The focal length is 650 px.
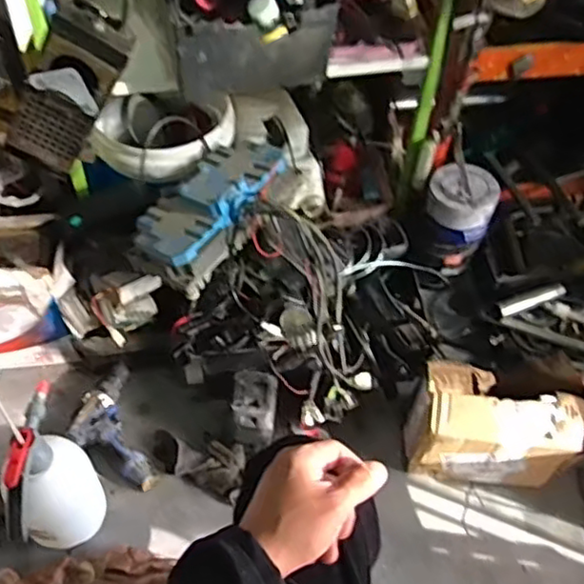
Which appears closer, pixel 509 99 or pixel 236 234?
pixel 236 234

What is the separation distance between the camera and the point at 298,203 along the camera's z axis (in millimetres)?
1330

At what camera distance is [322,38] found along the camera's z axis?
1.01 metres

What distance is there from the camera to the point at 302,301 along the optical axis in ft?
3.70

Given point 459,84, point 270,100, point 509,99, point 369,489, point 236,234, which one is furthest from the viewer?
point 509,99

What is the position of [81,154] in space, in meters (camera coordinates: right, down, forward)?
(-0.330, -0.212, 1.027)

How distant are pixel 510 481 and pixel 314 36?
0.78m

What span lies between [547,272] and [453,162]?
1.039ft

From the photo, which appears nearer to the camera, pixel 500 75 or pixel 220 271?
pixel 220 271

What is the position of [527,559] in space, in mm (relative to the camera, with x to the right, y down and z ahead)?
(381, 435, 1046)

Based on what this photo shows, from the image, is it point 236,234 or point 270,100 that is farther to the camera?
point 270,100

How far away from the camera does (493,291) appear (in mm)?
1325

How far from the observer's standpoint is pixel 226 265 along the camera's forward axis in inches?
42.66

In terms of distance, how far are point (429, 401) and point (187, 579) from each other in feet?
2.23

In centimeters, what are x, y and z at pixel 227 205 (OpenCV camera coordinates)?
(-10.1, -13.1, 102.3)

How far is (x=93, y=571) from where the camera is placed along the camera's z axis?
955mm

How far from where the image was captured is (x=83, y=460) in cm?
98.4

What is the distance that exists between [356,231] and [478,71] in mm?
328

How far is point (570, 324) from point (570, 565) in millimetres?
475

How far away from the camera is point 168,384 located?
3.880ft

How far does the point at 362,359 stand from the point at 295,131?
1.536 ft

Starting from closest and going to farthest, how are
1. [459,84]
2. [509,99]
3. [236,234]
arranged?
[236,234]
[459,84]
[509,99]

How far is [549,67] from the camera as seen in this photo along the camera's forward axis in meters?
1.21
